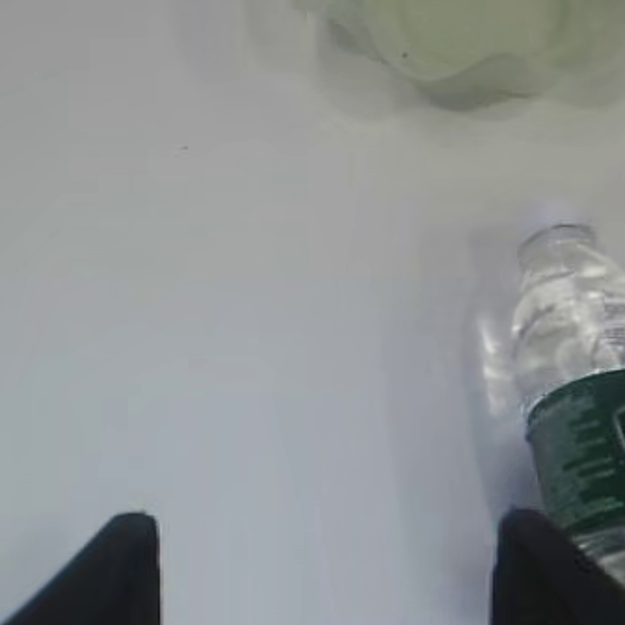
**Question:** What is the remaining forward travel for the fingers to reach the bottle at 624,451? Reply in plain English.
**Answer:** The axial distance from the jaws to the bottle at 624,451 is 18cm.

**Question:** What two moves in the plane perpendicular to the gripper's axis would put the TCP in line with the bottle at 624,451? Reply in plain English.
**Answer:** The in-plane displacement from the gripper axis to the bottle at 624,451 amounts to 11cm to the right and 8cm down.

